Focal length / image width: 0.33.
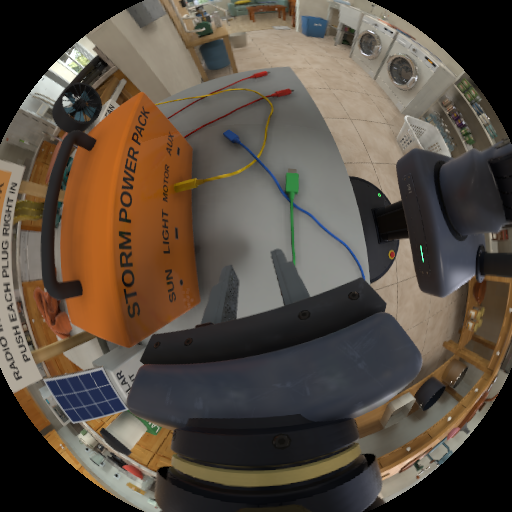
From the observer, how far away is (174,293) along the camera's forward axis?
0.562 ft

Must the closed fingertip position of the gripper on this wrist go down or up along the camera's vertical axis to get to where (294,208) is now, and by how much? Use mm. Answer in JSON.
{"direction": "up", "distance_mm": 75}

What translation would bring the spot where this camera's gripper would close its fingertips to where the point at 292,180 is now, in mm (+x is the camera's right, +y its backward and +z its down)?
(51, -54, -113)

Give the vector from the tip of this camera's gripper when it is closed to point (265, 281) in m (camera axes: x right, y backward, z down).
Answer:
(0.015, -0.072, 0.025)

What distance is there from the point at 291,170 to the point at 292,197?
1.68 inches

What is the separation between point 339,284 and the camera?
215mm

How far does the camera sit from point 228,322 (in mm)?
68

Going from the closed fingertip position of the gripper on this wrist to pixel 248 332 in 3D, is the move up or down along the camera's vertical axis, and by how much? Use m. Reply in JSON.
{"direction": "down", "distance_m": 0.019}

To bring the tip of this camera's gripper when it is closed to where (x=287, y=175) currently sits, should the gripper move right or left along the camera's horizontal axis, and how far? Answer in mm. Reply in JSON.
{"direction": "right", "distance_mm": 45}

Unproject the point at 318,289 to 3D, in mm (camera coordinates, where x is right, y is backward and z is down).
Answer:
(87, -219, 46)

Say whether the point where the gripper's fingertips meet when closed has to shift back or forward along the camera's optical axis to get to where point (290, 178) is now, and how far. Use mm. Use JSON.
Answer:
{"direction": "forward", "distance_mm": 54}

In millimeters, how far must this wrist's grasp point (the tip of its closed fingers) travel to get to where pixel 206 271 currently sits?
108

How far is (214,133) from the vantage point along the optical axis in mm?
232

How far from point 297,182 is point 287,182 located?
0.045 ft

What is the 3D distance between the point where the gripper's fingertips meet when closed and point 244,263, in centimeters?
7.6

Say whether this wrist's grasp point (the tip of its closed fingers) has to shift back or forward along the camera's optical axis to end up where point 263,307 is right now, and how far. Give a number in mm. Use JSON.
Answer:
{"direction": "forward", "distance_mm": 73}

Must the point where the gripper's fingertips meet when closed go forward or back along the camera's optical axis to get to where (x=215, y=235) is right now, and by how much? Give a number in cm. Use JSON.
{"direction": "forward", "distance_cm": 7.8}

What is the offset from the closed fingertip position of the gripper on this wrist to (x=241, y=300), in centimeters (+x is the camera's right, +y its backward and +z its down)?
(-1.9, -7.6, 5.3)

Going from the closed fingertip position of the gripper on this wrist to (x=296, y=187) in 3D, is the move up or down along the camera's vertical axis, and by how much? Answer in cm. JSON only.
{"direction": "up", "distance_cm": 10.2}
